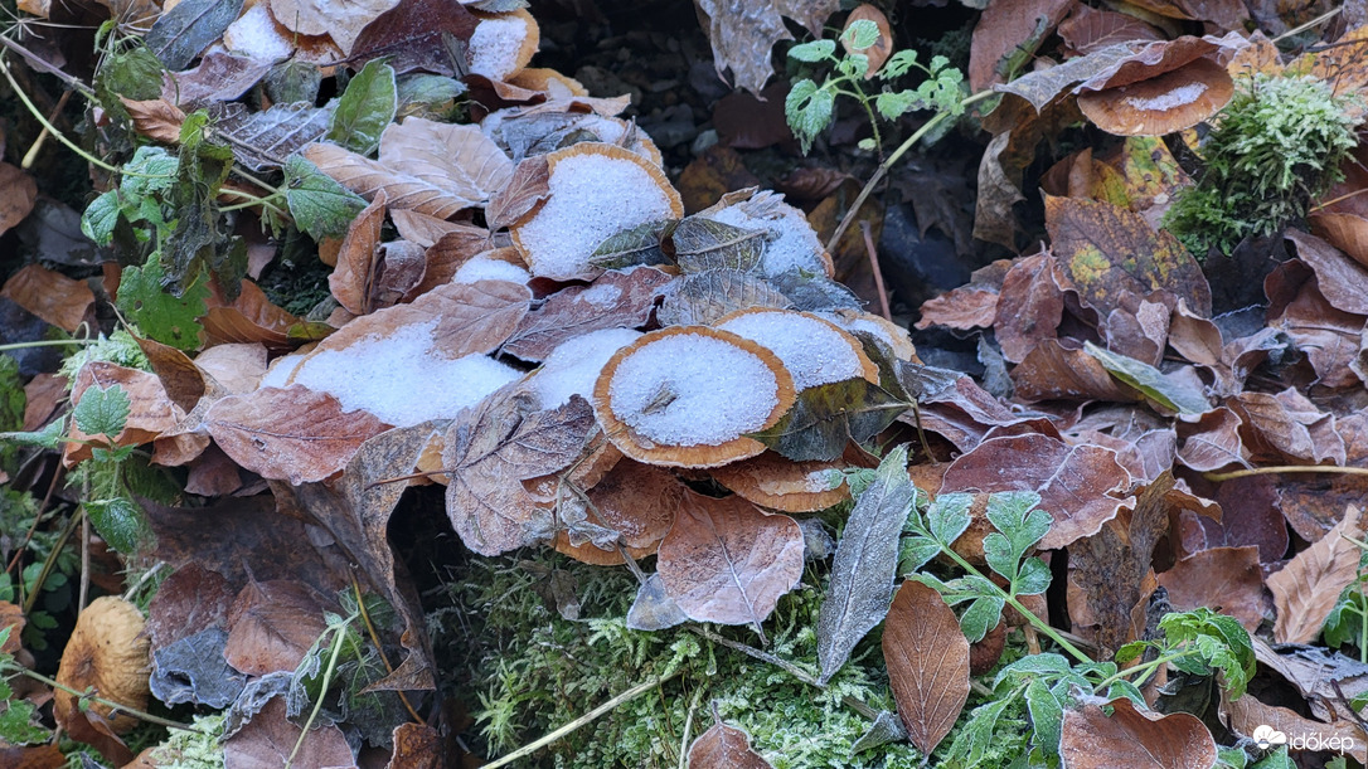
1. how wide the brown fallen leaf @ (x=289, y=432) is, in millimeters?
31 millimeters
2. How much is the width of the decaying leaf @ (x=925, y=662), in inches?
0.9 inches
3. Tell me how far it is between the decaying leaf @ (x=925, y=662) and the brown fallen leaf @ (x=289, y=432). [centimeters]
21.9 centimeters
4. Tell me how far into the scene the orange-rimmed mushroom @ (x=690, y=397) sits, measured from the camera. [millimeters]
382 millimeters
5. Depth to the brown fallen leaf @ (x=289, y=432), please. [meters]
0.409 meters
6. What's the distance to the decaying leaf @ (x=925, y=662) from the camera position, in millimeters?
359 millimeters
